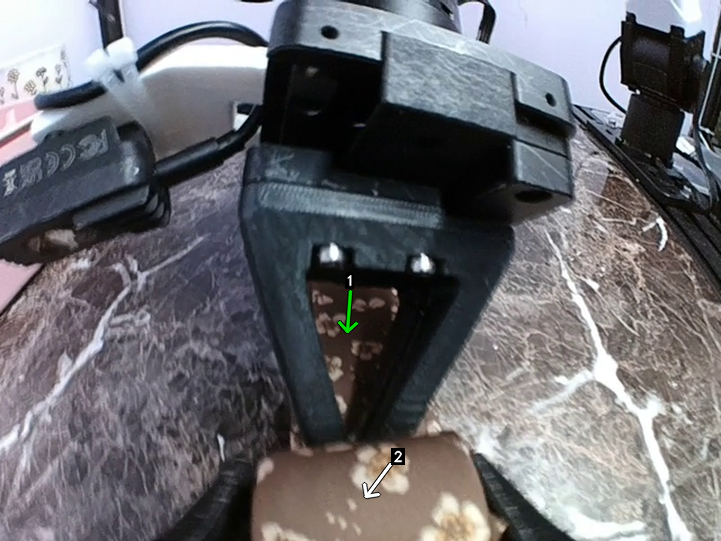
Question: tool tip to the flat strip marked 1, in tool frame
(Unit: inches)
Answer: 0.2 in left, 0.4 in up and 2.2 in forward

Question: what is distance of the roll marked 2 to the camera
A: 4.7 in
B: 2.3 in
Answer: B

